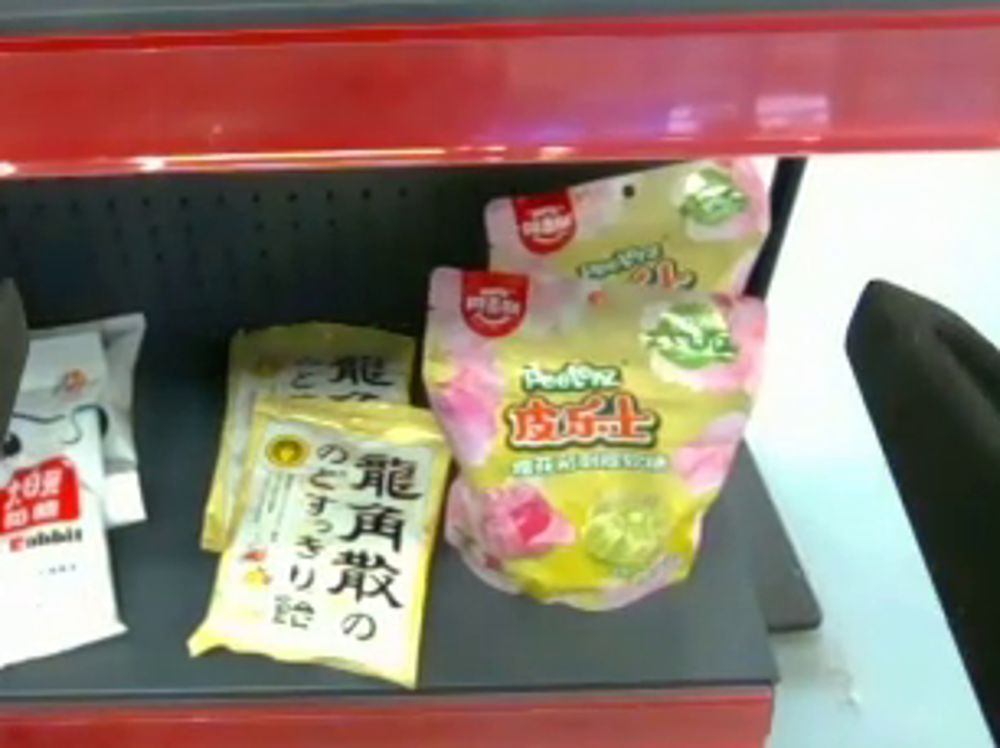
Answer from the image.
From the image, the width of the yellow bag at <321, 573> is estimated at 119 mm.
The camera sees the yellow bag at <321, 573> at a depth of 647 mm.
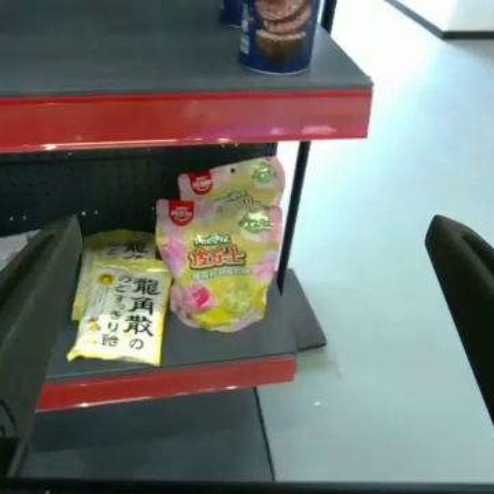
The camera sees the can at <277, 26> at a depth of 368 mm.
